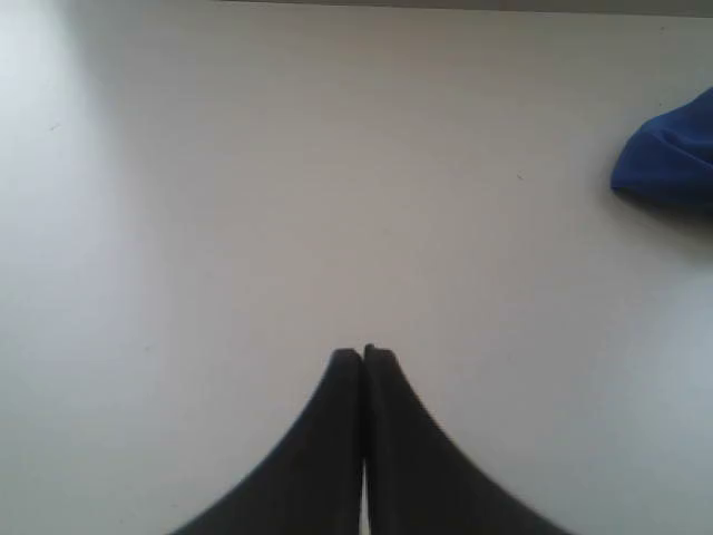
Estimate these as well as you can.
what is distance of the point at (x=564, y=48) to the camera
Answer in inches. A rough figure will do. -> 23 in
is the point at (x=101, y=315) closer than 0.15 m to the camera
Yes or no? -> No
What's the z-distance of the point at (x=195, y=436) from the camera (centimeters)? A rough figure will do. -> 23 cm
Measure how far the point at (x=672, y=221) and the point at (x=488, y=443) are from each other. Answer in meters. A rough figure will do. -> 0.22 m
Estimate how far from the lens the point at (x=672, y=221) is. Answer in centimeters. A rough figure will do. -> 36 cm
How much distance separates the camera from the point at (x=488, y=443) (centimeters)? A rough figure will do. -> 23 cm
